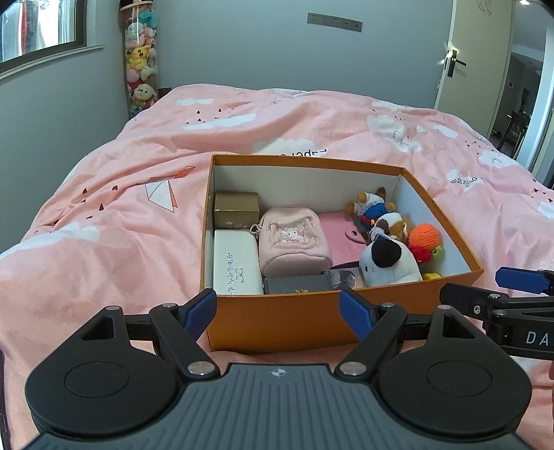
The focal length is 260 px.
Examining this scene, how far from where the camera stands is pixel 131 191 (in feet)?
1.172

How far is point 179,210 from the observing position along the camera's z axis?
14.01 inches

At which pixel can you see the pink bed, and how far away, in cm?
[104, 225], 28.8 cm

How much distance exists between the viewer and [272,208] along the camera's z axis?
0.373m

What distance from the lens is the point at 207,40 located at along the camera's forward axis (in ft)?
4.774

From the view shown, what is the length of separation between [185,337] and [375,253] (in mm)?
234

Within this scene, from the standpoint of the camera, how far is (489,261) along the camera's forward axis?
0.855 ft

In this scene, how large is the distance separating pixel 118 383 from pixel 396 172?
40.7cm

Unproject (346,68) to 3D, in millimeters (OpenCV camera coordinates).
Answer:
(499, -1221, 1589)

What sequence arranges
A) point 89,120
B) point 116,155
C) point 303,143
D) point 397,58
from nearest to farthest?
point 116,155, point 303,143, point 89,120, point 397,58

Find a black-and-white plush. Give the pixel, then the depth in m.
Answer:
(390, 265), 0.257 m

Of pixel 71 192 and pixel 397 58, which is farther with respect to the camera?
pixel 397 58

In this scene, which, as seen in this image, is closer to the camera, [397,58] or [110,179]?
[110,179]

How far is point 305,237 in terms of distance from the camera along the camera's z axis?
319mm

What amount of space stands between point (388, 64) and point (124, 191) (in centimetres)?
199.1

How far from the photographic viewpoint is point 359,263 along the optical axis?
1.032 feet

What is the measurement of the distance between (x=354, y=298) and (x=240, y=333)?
12.2 centimetres

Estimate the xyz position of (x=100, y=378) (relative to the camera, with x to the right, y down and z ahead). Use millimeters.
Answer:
(-46, 37, 47)

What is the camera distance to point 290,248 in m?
0.307

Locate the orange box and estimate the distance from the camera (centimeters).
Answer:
(277, 322), 19.8 centimeters

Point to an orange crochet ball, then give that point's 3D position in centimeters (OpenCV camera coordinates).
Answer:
(424, 236), at (17.9, 0.4, 28.4)
